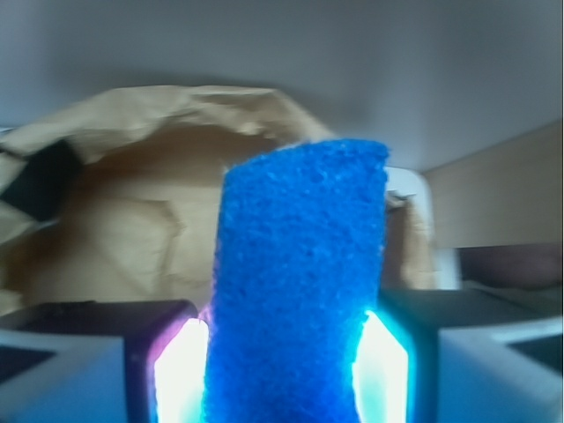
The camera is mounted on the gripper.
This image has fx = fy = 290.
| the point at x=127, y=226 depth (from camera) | 211 millimeters. |
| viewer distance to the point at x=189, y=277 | 220 millimeters. |
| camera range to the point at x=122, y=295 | 204 millimeters. |
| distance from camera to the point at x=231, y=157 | 221 millimeters. |
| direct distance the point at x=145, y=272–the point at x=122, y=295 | 22 millimeters. |
